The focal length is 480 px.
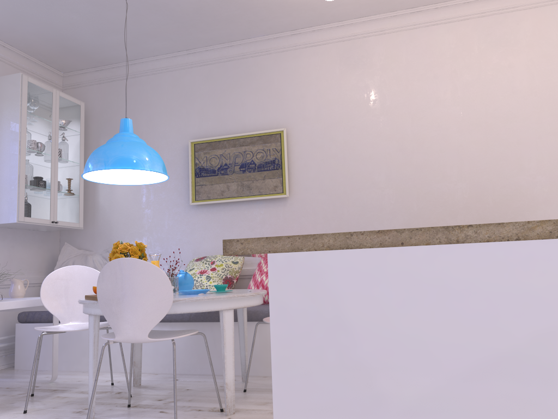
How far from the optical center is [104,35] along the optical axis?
4402 mm

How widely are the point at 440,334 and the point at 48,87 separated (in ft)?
14.5

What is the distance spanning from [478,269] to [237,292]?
198 cm

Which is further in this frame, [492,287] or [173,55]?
[173,55]

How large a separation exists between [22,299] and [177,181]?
1.81 meters

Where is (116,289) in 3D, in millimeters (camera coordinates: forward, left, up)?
(2386, 800, -394)

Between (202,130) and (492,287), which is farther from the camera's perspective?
(202,130)

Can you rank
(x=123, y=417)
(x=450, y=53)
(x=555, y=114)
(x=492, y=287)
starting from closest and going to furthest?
1. (x=492, y=287)
2. (x=123, y=417)
3. (x=555, y=114)
4. (x=450, y=53)

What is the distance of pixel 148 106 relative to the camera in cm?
490

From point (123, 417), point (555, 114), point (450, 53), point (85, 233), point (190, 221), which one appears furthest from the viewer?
point (85, 233)

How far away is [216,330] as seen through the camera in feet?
11.9

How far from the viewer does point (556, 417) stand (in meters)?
1.08

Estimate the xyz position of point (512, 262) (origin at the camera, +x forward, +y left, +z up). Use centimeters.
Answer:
(114, -55, -13)

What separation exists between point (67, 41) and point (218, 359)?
10.5 feet

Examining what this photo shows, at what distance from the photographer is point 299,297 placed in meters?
1.28

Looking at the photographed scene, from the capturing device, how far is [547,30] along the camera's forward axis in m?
3.87

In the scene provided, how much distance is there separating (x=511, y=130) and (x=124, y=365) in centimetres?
337

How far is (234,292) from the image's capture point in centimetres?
290

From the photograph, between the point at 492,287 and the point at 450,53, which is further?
the point at 450,53

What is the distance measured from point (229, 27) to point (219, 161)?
121 centimetres

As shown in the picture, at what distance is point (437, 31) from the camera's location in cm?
413

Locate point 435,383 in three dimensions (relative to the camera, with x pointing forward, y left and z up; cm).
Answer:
(116, -37, -42)

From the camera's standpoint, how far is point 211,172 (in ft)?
14.9
